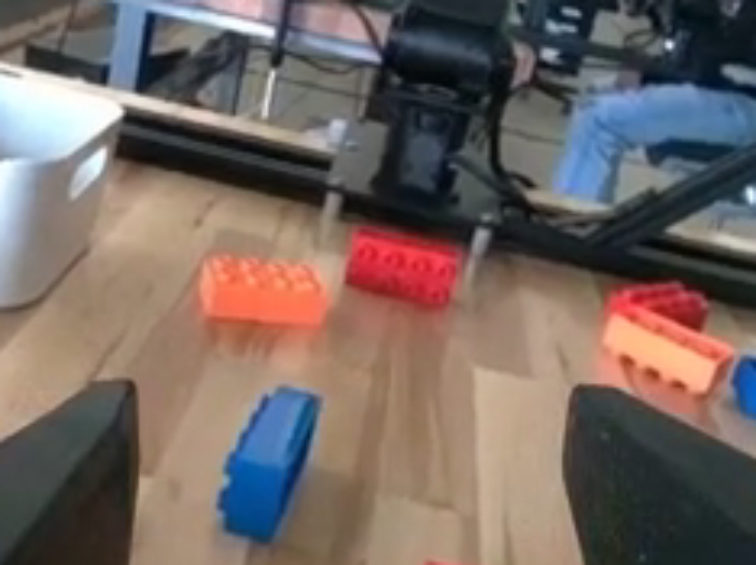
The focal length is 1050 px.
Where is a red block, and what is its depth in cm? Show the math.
Location: (402, 266)
Endpoints: (348, 255), (453, 278)
Size in the image = sqrt((453 - 348)^2 + (278 - 255)^2) = 107 px
Actual size ≈ 6.3 cm
Distance from the camera = focal length * actual size / size in the image = 1050 * 6.3 / 107 = 61.8 cm
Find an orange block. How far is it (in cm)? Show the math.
Location: (250, 292)
Endpoints: (203, 285), (325, 298)
Size in the image = sqrt((325 - 203)^2 + (298 - 285)^2) = 123 px
Actual size ≈ 6.5 cm
Distance from the camera = focal length * actual size / size in the image = 1050 * 6.5 / 123 = 55.5 cm
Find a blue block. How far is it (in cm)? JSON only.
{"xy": [263, 466], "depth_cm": 37.3}
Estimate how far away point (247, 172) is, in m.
0.749
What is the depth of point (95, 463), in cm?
8.5
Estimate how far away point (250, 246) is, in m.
0.640
